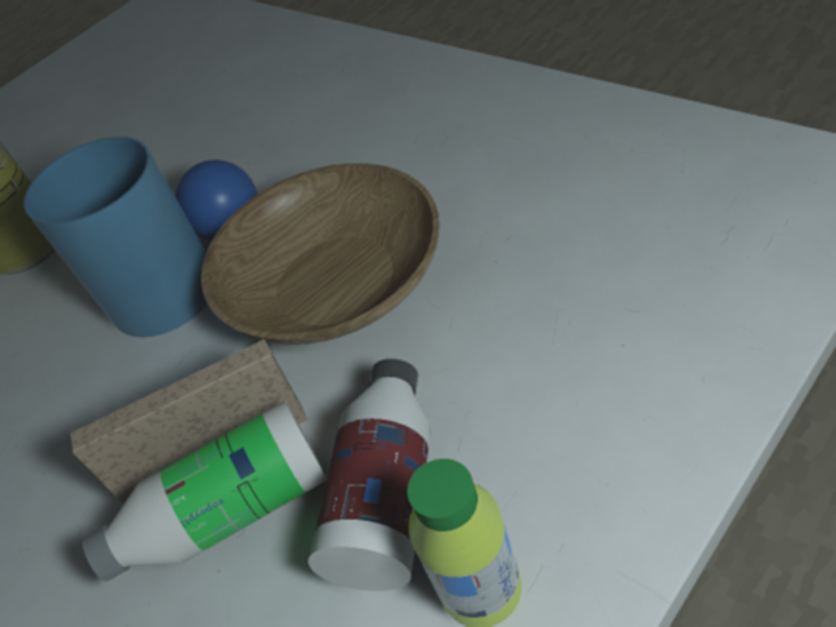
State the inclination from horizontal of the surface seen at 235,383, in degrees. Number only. 90
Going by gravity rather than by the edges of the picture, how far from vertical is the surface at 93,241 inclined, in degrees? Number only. 1
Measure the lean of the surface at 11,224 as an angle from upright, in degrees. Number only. 0
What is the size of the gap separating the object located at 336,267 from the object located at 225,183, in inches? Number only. 0.4
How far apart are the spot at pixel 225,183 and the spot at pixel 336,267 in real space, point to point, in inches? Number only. 4.5
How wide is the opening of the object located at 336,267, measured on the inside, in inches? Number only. 6.7
